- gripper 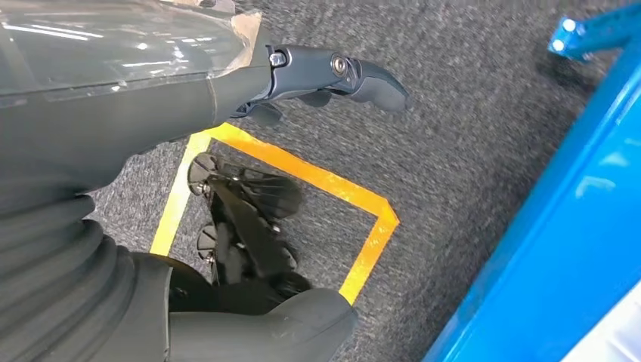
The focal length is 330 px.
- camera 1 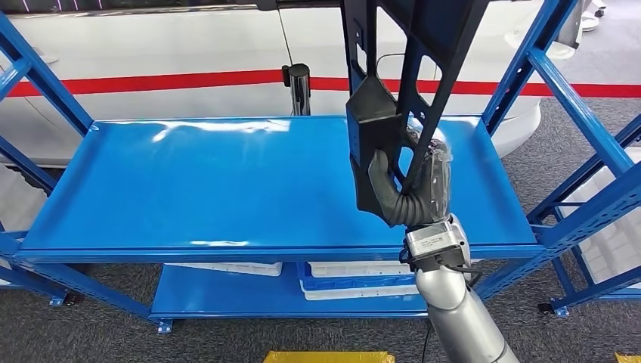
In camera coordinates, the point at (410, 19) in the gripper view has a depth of 254 millimeters.
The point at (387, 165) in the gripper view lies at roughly 286 millimeters from the camera.
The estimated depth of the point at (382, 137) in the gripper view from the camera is 280 millimeters.
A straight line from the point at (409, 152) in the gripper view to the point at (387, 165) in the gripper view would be 22 millimeters long.
